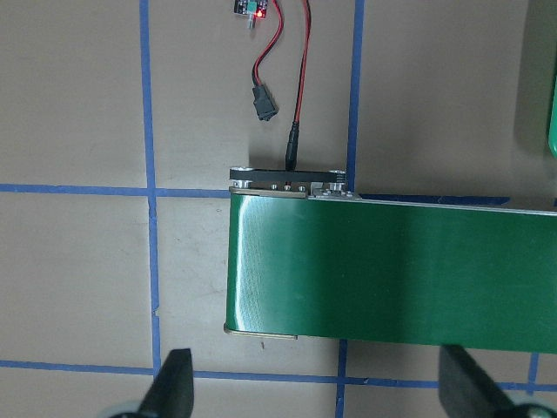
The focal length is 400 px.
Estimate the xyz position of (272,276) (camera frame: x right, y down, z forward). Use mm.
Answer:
(-8, 69, 422)

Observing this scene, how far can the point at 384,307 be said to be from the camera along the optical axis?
42.1 cm

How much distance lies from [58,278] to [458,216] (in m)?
0.48

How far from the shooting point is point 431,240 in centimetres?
40.7

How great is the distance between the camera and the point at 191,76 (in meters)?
0.46

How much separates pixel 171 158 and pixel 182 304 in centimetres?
18.3

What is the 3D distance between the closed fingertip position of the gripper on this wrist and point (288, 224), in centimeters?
25.6

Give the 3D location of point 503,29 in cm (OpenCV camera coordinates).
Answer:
(24.3, -19.9, 44.0)

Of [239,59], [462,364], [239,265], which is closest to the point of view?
[462,364]

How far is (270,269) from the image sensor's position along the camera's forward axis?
420 mm

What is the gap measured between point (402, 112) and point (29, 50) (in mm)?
436

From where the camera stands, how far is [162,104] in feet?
1.54

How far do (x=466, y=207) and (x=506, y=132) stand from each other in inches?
4.90

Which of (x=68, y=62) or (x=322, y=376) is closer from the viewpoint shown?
(x=68, y=62)

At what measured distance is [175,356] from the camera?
0.14 meters

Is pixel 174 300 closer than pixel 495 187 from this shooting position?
No

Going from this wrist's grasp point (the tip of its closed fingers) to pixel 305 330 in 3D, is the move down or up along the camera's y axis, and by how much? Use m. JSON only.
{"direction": "down", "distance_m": 0.070}

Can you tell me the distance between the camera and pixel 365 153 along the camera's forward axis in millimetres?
469

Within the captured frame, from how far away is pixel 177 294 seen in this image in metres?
0.51

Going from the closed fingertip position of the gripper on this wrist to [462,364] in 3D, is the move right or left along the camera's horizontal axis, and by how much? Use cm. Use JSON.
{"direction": "right", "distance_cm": 4.5}

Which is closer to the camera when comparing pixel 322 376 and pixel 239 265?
pixel 239 265

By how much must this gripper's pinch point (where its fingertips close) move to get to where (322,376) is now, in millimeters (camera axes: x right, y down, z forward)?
(41, 156, 360)

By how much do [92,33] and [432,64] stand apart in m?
0.39

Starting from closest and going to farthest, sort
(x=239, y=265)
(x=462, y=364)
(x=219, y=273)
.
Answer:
(x=462, y=364) → (x=239, y=265) → (x=219, y=273)

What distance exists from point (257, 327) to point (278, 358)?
11.1 cm

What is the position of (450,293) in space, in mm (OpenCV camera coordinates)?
(174, 85, 415)

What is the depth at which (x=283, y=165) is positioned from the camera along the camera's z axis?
0.47 meters
